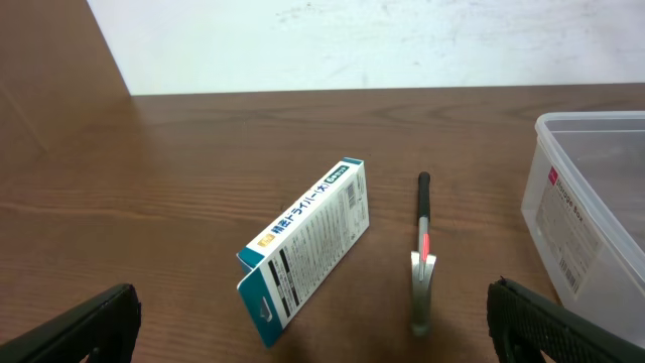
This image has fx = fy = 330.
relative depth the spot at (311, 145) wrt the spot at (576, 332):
39.6 cm
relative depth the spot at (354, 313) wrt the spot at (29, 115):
-23.9 cm
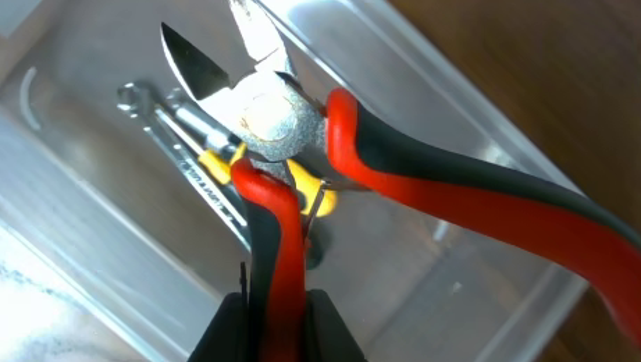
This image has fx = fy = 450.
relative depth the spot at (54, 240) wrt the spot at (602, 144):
-7.1 cm
